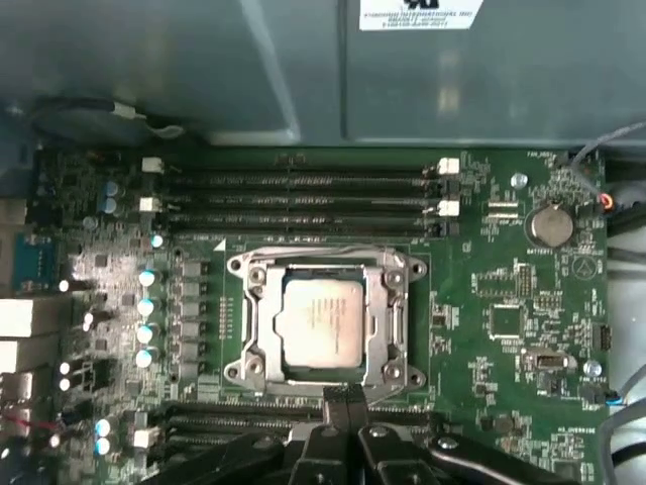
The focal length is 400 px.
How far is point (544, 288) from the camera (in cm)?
20.2
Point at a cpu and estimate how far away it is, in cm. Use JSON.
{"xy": [321, 321], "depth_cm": 19.9}
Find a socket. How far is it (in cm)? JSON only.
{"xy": [389, 304], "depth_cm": 20.2}
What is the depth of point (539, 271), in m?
0.203
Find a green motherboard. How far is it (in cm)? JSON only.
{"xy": [505, 304], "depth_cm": 20.3}
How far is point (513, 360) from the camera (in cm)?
20.1
